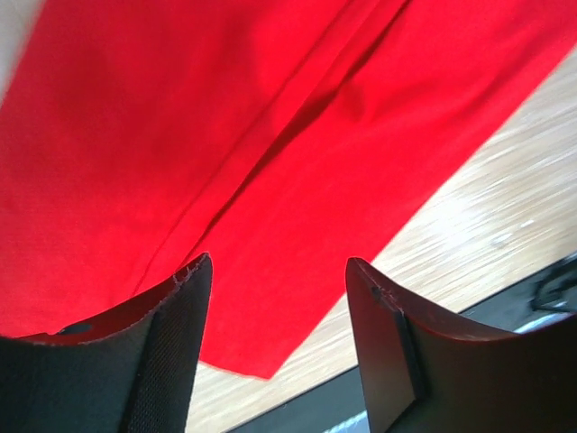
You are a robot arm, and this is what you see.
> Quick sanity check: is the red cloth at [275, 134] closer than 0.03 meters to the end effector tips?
no
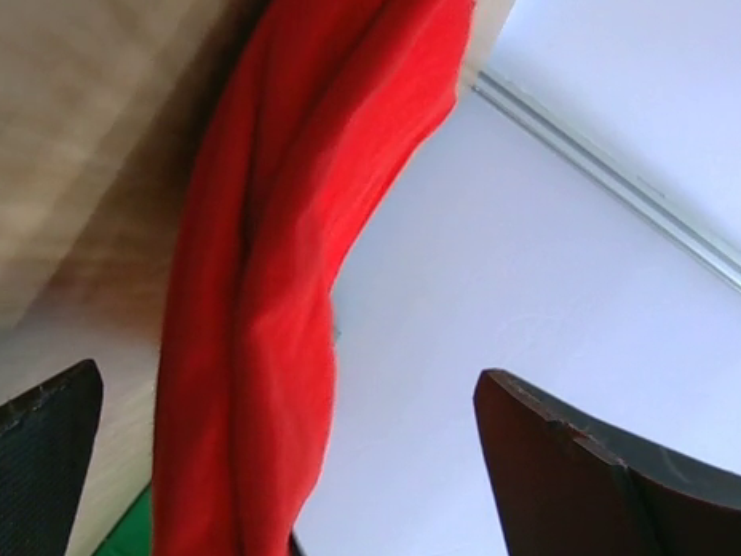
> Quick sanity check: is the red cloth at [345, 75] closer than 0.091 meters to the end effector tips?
yes
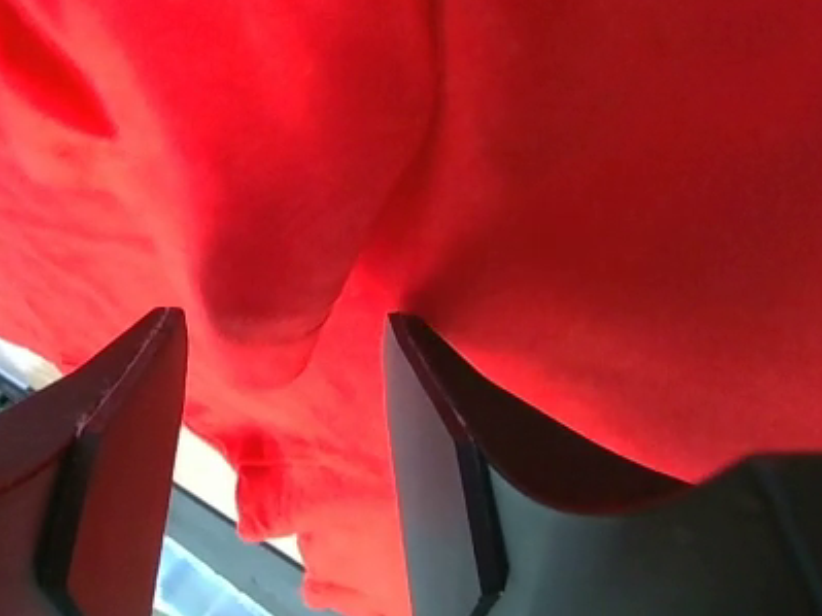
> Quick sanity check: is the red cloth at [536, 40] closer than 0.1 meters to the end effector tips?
yes
